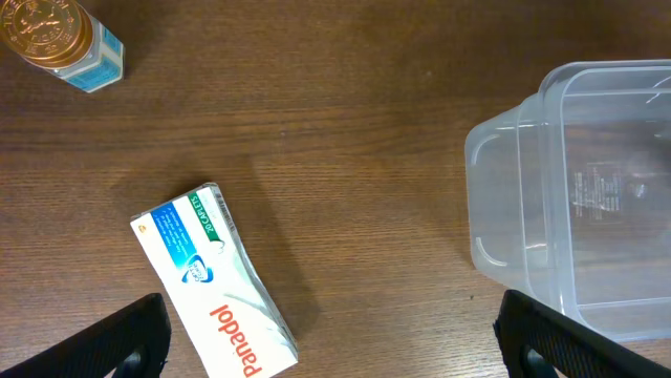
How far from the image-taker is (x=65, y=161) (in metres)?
0.217

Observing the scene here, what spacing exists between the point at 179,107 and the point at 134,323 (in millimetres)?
182

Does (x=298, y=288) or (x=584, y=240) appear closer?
(x=298, y=288)

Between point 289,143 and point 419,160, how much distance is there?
0.311ft

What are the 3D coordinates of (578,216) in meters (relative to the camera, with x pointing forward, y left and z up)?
(0.265, -0.190, -0.021)

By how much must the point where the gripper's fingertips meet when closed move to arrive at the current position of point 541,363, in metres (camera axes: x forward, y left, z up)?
(-0.013, -0.051, -0.009)

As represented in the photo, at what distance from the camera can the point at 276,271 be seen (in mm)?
233

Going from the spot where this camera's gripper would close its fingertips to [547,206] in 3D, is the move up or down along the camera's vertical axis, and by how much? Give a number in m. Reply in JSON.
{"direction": "up", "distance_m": 0.026}

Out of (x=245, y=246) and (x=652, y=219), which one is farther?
(x=652, y=219)

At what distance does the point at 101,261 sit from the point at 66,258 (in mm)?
21

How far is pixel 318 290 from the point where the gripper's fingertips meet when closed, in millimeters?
146

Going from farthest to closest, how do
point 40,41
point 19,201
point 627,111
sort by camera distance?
1. point 627,111
2. point 19,201
3. point 40,41

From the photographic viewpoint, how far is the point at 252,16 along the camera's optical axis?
0.237 metres

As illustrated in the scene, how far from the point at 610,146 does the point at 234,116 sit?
293 millimetres

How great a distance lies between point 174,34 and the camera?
229 millimetres

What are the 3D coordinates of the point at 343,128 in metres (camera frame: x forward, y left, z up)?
(0.243, -0.005, 0.044)

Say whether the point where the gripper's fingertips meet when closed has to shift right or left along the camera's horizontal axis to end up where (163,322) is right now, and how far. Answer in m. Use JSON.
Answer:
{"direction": "left", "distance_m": 0.046}

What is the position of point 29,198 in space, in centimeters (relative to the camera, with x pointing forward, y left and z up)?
(21.3, 19.4, -0.6)

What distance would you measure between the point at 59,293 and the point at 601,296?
1.282ft

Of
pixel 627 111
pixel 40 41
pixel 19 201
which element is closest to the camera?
pixel 40 41

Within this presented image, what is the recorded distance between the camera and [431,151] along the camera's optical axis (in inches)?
9.89

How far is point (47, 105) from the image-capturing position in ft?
0.710

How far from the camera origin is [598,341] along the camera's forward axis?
6.5cm

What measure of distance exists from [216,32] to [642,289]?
1.254 feet

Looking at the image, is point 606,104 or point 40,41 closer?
point 40,41

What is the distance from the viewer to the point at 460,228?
0.253 meters

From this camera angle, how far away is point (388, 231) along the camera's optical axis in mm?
245
